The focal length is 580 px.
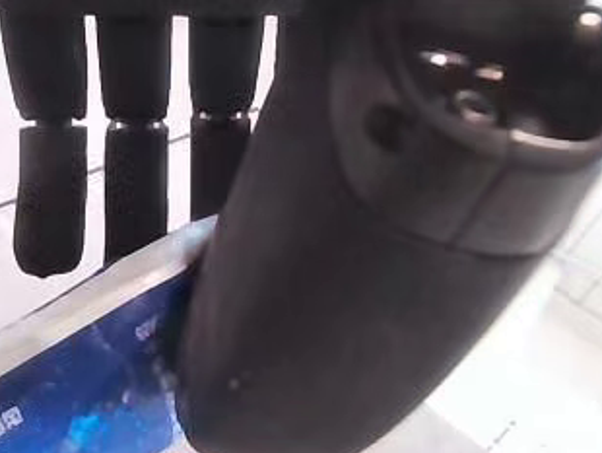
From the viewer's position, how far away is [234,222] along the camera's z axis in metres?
0.076

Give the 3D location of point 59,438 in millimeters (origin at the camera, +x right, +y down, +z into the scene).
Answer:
(-41, 36, 96)

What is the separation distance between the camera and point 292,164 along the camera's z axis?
6.7cm

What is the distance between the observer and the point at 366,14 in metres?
0.057

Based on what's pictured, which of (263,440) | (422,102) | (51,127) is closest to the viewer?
(422,102)

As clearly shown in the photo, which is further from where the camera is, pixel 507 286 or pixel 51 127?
pixel 51 127

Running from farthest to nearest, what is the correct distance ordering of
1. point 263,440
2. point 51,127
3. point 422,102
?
point 51,127 → point 263,440 → point 422,102

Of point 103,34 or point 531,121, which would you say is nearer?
point 531,121

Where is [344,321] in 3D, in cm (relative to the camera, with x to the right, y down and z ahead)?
(0.5, 1.1, 7.3)

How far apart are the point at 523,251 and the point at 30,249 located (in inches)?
4.33

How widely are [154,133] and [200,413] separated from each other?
0.075 m

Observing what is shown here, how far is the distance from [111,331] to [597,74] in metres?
0.080

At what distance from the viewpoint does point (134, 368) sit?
4.07 inches

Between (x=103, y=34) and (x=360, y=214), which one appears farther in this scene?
(x=103, y=34)

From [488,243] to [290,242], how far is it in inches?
0.82

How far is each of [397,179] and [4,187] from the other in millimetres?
547

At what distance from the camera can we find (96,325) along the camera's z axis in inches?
3.89

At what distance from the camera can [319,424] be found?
3.36 inches

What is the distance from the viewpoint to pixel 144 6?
7.3 cm

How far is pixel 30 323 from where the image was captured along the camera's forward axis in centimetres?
9.5

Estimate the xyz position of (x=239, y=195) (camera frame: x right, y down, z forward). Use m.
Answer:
(-0.008, -0.004, 0.075)

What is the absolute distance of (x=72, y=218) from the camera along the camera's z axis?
13.4 cm
